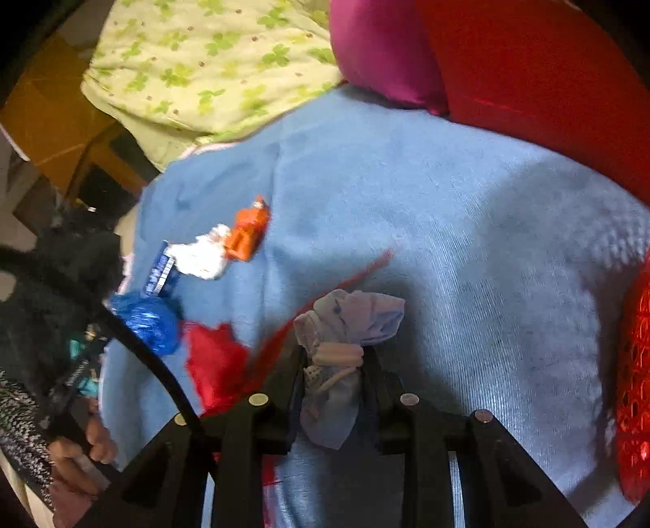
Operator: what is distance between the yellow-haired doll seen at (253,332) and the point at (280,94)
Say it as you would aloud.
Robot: not in view
